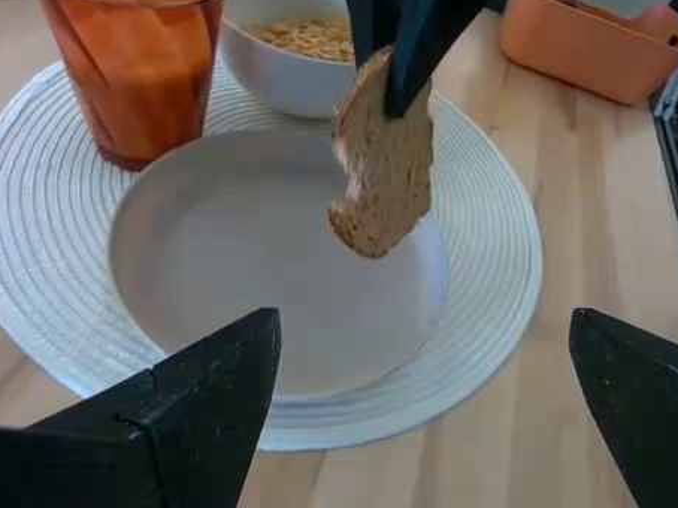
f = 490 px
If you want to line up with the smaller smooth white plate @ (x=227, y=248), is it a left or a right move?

left

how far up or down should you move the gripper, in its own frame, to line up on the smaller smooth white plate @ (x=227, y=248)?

4.0 cm down

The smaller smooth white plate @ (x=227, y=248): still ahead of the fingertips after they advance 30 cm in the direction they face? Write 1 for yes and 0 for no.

0

